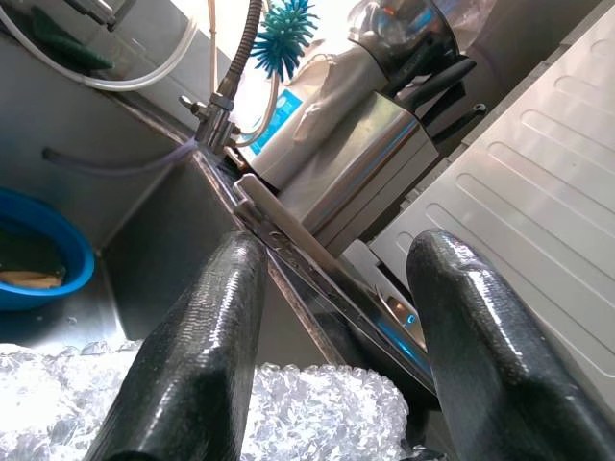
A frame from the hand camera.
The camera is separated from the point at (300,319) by 0.362 m.
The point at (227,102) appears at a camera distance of 0.376 m.
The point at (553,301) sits 0.596 m from the camera.
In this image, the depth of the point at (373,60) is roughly 0.532 m.
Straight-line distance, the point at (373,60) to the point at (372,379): 0.439 m.
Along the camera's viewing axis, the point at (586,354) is 0.553 m out.
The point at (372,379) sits 0.260 m from the camera.
